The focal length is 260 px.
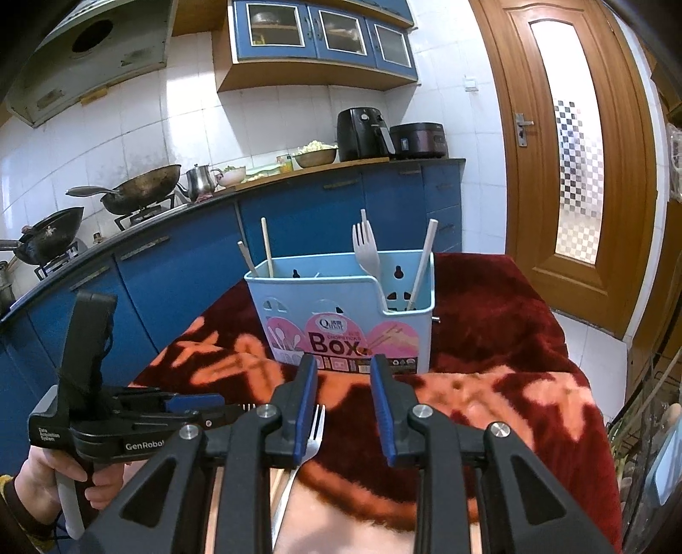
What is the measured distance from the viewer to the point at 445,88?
1.056 m

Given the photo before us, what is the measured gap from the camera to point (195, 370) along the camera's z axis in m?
0.300

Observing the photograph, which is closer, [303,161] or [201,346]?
[201,346]

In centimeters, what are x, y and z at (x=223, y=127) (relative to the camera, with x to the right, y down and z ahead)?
(-54.6, -77.8, 93.9)

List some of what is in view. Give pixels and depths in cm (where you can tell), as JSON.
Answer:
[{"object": "steel fork", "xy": [312, 439]}, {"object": "wooden door", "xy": [571, 170]}, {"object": "pale fork", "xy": [366, 251], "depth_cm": 26.3}]

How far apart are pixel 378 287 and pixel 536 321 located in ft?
0.724

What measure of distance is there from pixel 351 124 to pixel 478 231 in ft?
3.070

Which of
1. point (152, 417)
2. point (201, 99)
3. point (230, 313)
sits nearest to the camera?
point (152, 417)

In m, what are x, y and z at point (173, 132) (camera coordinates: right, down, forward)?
(-0.743, -0.718, 0.806)

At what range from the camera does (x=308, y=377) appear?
101mm

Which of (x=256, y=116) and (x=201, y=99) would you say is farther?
(x=256, y=116)

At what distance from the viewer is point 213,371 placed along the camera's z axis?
0.295m

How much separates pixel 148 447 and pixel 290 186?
771 mm

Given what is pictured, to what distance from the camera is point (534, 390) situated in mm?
187

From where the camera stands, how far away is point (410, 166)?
3.351 ft

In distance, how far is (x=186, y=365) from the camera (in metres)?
0.312

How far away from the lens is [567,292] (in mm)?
1011

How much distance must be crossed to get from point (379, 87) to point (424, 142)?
57.0 cm
